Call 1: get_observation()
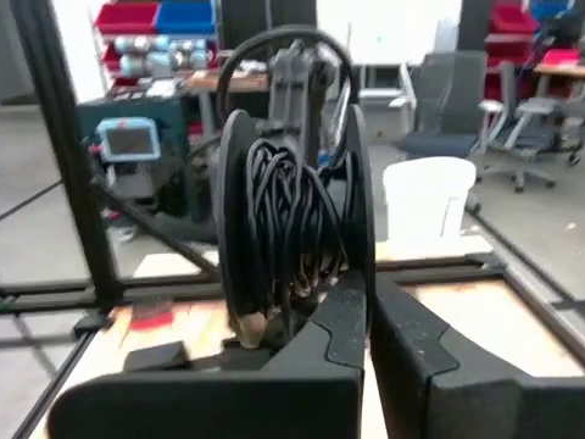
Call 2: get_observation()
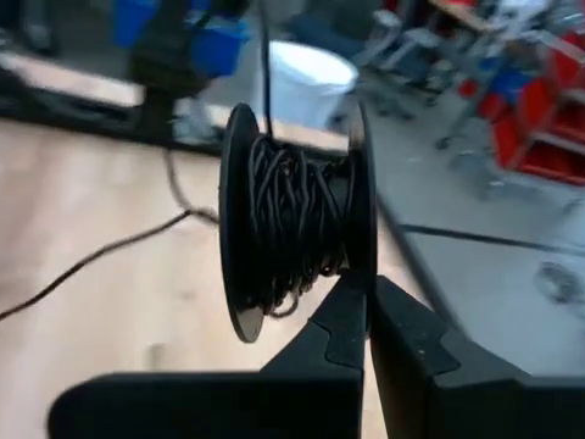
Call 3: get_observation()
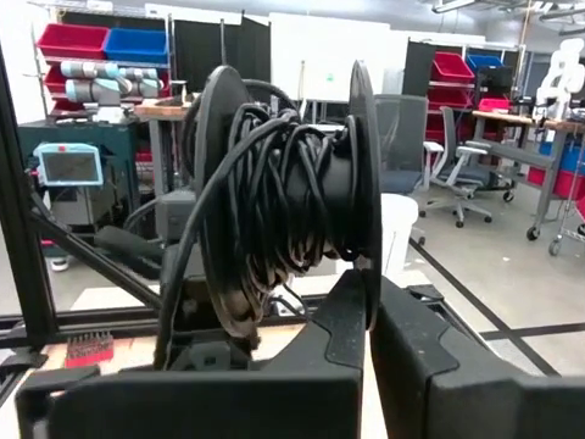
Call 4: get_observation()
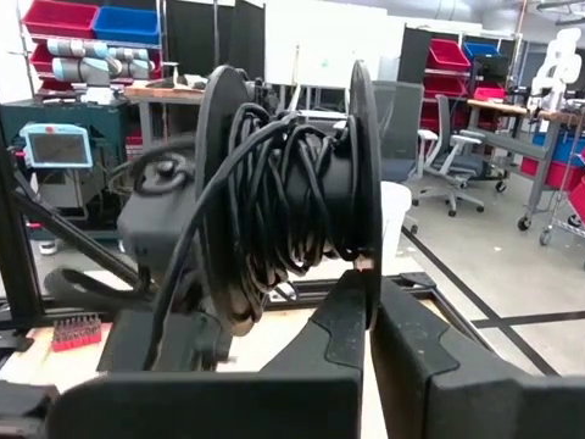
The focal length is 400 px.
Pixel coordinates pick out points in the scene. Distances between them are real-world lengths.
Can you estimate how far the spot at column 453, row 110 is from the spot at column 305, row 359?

approximately 428 centimetres

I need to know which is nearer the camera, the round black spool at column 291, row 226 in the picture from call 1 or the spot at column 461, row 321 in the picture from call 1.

the round black spool at column 291, row 226 in the picture from call 1

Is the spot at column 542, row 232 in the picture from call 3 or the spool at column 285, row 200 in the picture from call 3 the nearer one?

the spool at column 285, row 200 in the picture from call 3

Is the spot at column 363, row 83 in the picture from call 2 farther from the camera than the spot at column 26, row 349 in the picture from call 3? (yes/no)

yes

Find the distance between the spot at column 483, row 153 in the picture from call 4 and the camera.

approximately 385 centimetres

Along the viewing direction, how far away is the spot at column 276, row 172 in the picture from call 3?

approximately 11 centimetres

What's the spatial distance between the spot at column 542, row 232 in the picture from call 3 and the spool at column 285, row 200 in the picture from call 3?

approximately 384 centimetres

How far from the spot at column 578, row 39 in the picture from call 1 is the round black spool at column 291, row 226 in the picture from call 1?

approximately 505 centimetres

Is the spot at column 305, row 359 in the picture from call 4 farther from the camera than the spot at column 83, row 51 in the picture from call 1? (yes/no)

no

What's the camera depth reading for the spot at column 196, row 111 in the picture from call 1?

approximately 254 centimetres

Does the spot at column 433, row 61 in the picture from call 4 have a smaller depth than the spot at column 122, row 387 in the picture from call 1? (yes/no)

no

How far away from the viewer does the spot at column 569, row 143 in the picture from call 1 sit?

approximately 382 centimetres

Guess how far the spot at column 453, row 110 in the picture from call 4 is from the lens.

approximately 385 centimetres

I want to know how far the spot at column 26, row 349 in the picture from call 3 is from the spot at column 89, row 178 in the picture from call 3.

approximately 181 centimetres

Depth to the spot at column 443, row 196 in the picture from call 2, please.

approximately 261 centimetres

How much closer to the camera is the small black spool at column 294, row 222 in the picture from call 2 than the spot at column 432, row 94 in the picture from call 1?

279 centimetres

